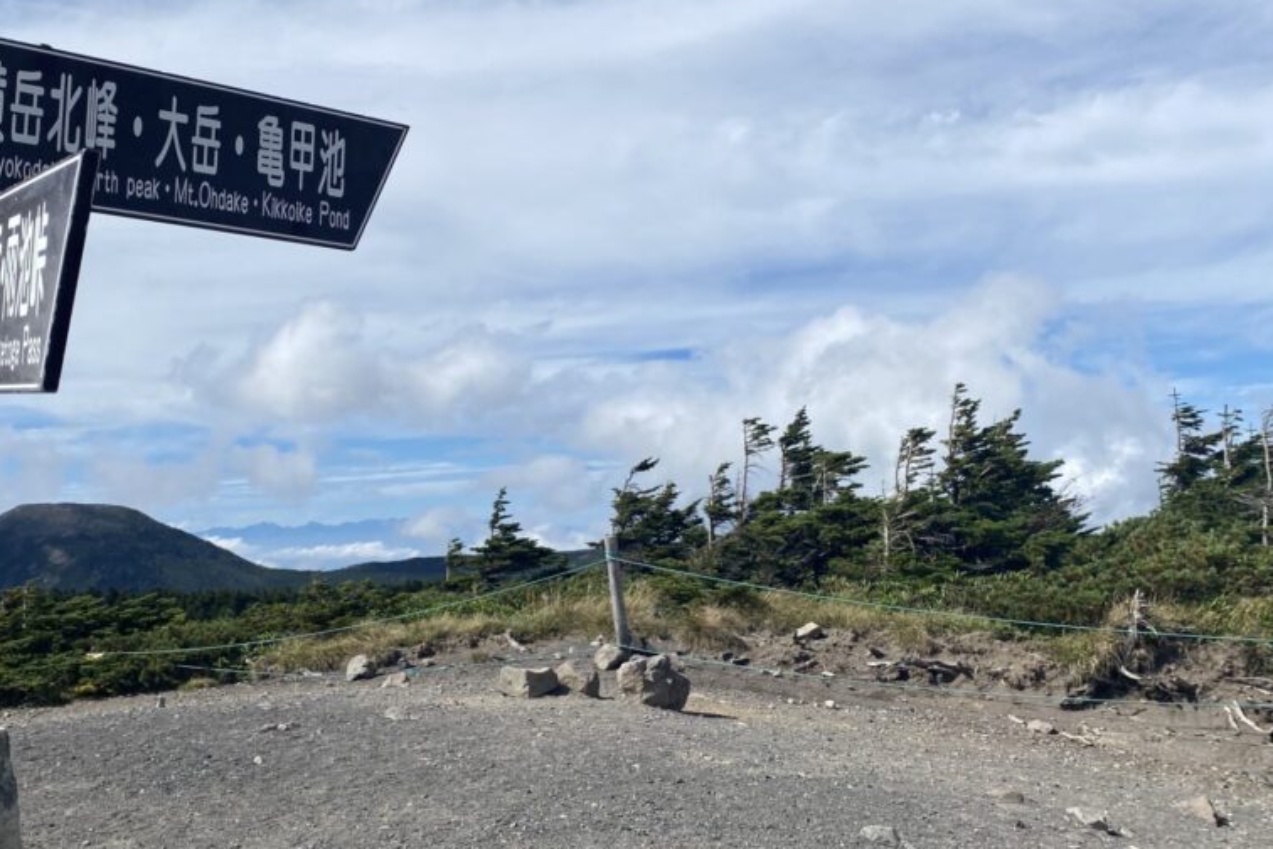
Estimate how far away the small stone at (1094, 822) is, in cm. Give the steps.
Endpoints: (1065, 812), (1119, 828)
Real size ≈ 31.4 cm
Apparent size = sqrt((1119 - 1065)^2 + (828 - 812)^2) = 56 px
Focal length ≈ 1270 px
Distance from the camera = focal length * real size / apparent size = 1270 * 31.4 / 56 = 712.1 cm
